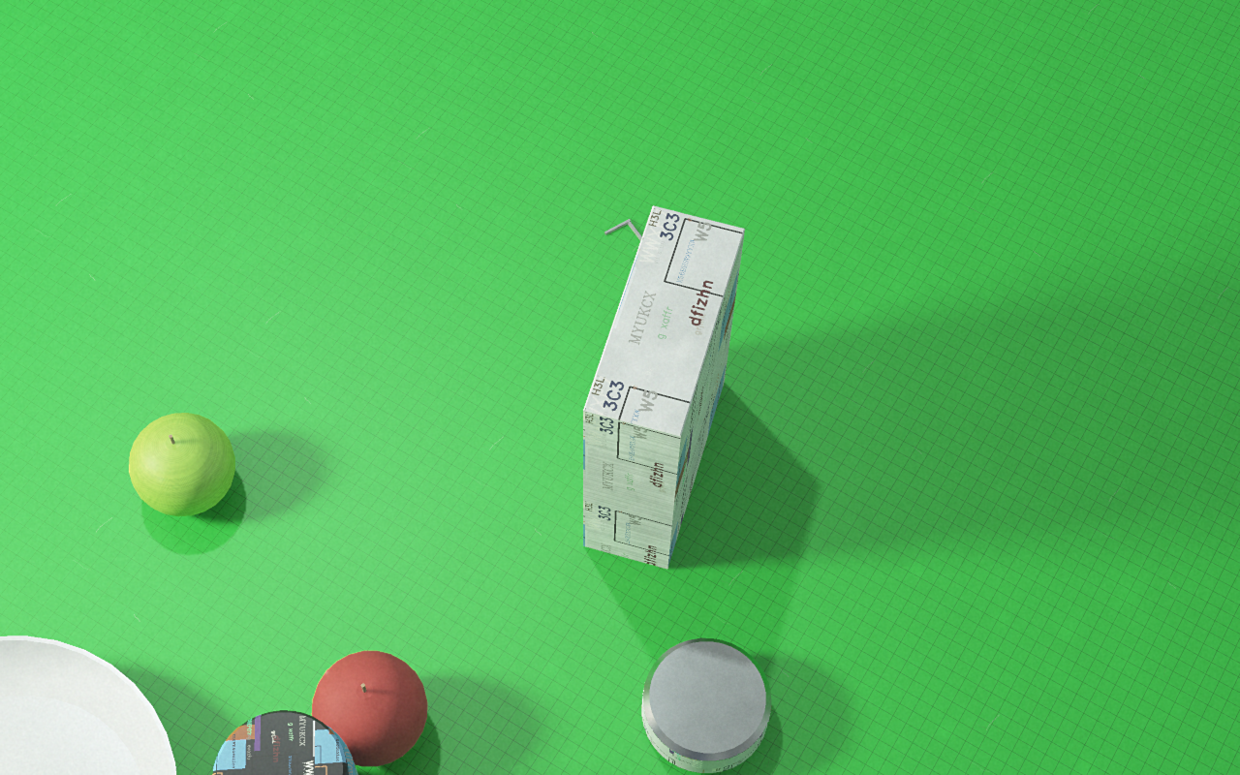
(1) How much distance separates the camera from the can at column 706, row 705 (meters)?
Solution: 1.25
(2) Taking depth into account, what's the distance between the spot at column 1113, row 706 and the can at column 706, row 705 (meters)?
Solution: 0.28
(3) What's the camera depth reading for the box at column 659, row 386 (meters)?
Solution: 1.17
(4) How far are the spot at column 610, row 285 and the box at column 659, row 386 from each other (meters)?
Solution: 0.29
(5) What depth does the camera see the spot at column 610, row 285 at (meters)?
Solution: 1.45
(6) Need to know the nearer one: the spot at column 96, row 83 or the spot at column 679, row 506.
Solution: spot at column 679, row 506
(7) Is it the case that the spot at column 376, row 706 lies farther from the camera than the spot at column 21, row 240? Write 1 for yes and 0 for no.
Solution: 0
(8) Tell me the distance between the spot at column 96, row 83 and the spot at column 376, row 706. (in meters)
Solution: 0.61
